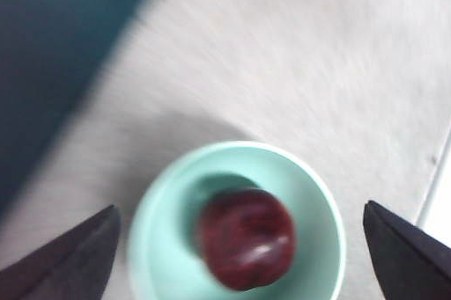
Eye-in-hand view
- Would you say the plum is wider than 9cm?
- no
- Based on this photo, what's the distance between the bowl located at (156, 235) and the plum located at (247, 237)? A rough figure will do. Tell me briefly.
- Straight line: 6cm.
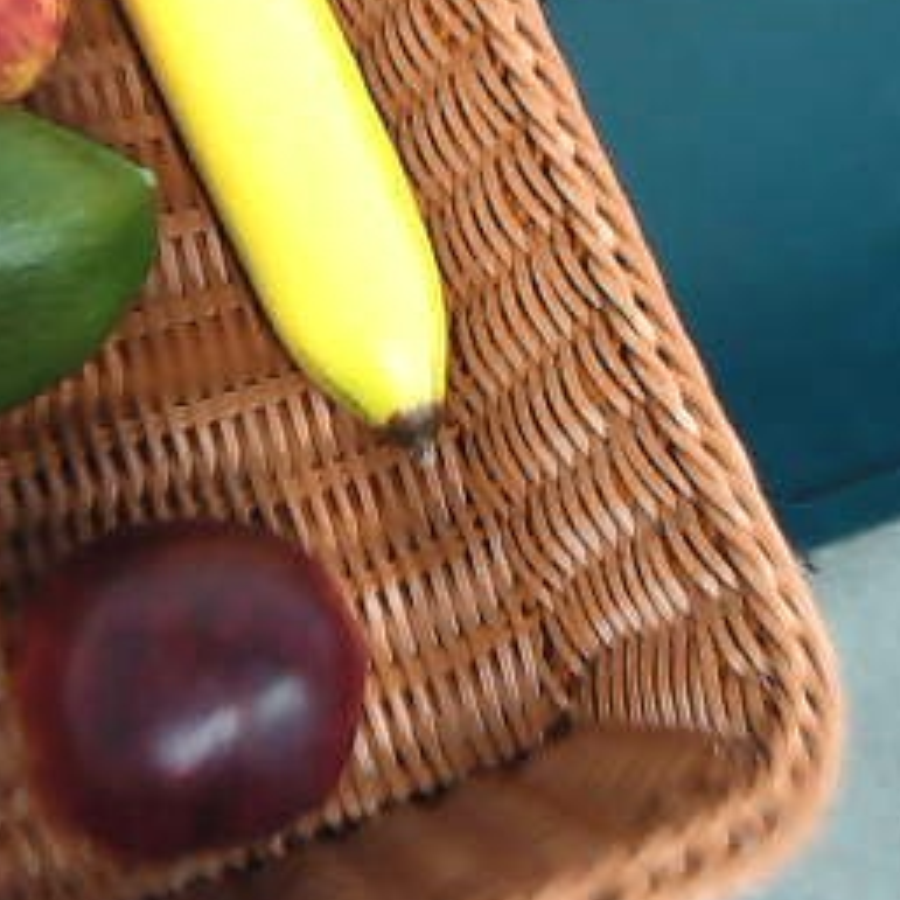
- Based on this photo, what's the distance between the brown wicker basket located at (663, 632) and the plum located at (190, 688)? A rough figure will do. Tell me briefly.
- Straight line: 10cm.
